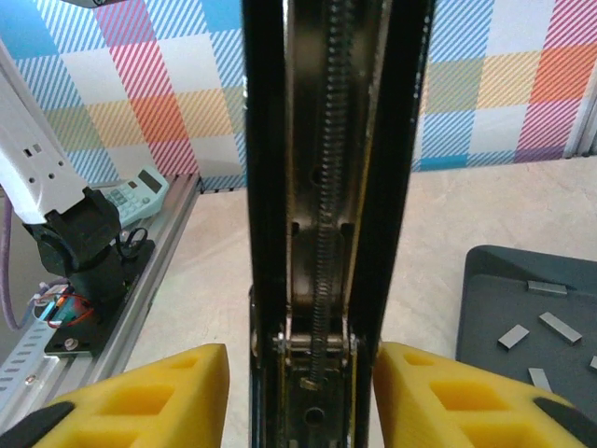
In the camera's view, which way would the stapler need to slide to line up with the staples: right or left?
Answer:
Right
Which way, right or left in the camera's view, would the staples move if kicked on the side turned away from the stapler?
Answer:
Left
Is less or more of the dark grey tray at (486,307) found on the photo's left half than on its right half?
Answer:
Less
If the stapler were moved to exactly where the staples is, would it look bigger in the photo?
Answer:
No
